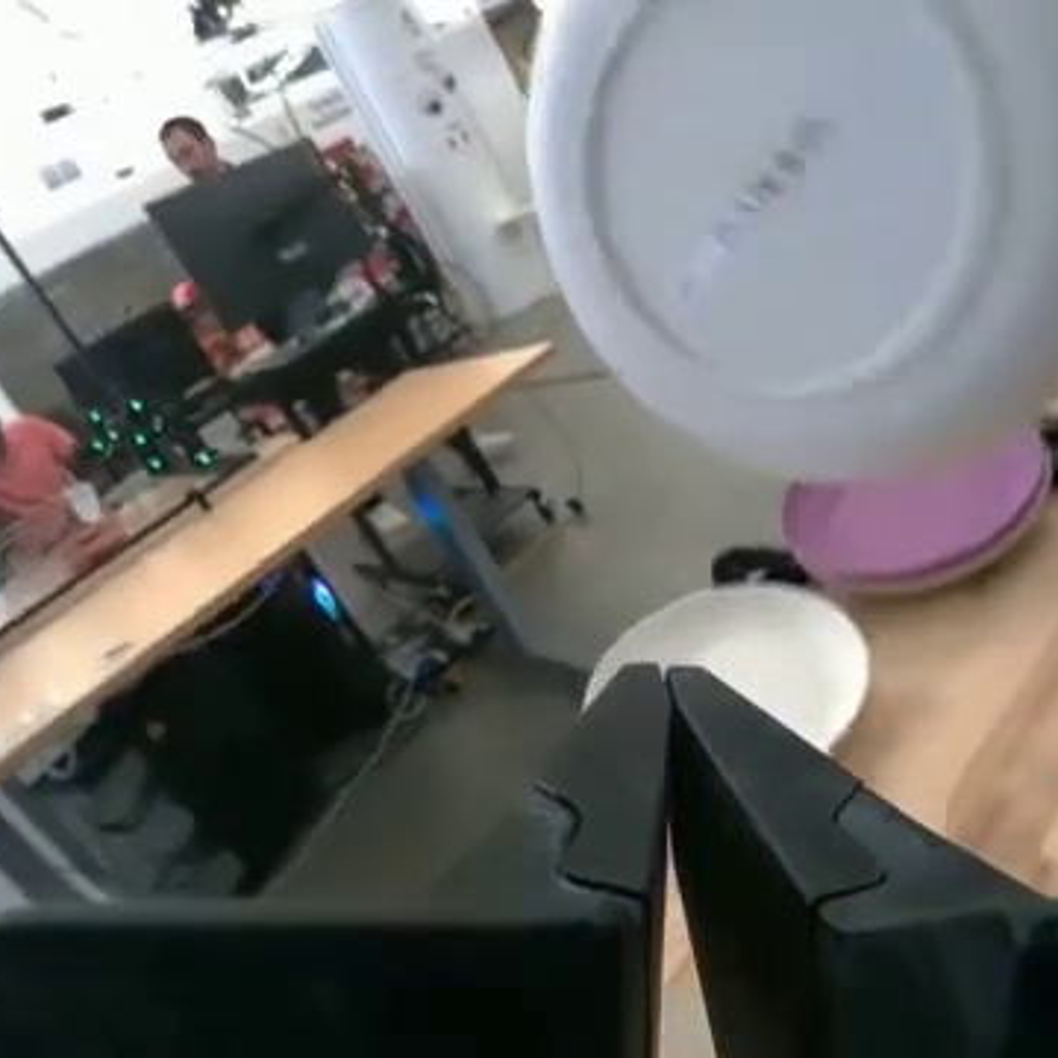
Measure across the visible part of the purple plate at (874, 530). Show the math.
Physical size ≈ 17.9 cm
Opposite edges: (793, 546), (1045, 489)
Size in pixels = √((1045 - 793)² + (546 - 489)²) = 258 px
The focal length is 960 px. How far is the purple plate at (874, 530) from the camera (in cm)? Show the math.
Depth = focal length · physical size / size in pixels = 960 · 17.9 / 258 = 66.6 cm
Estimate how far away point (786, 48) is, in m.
0.229
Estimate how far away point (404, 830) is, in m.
2.289
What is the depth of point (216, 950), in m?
0.034
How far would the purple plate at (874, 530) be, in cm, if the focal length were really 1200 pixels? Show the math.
Depth = focal length · physical size / size in pixels = 1200 · 17.9 / 258 = 83.3 cm
